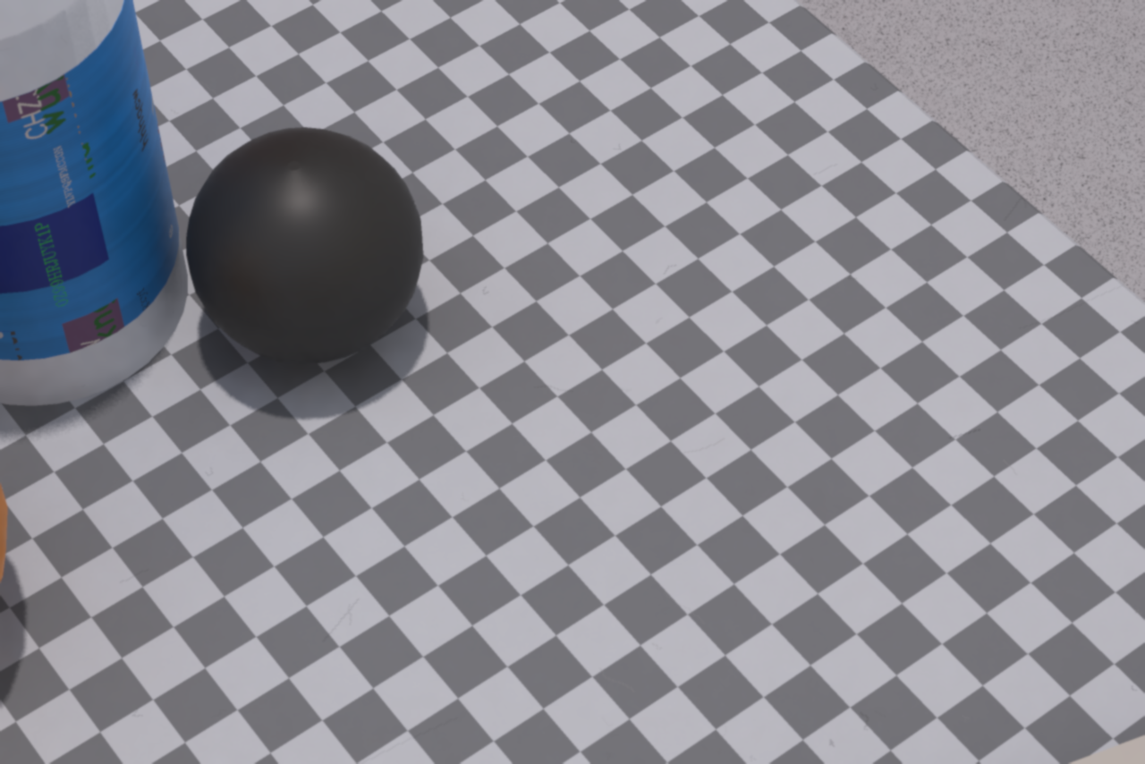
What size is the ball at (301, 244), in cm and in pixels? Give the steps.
True span ≈ 4.6 cm
Edge pixels: (191, 213), (418, 278)
Span in pixels = sqrt((418 - 191)^2 + (278 - 213)^2) = 236 px
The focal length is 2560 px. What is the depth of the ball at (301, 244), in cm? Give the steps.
Depth = focal length * true span / span in pixels = 2560 * 4.6 / 236 = 49.9 cm
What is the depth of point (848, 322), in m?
0.531
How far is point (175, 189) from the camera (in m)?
0.556
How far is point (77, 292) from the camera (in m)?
0.497
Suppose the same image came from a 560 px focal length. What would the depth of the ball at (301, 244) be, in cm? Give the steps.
Depth = focal length * true span / span in pixels = 560 * 4.6 / 236 = 10.9 cm
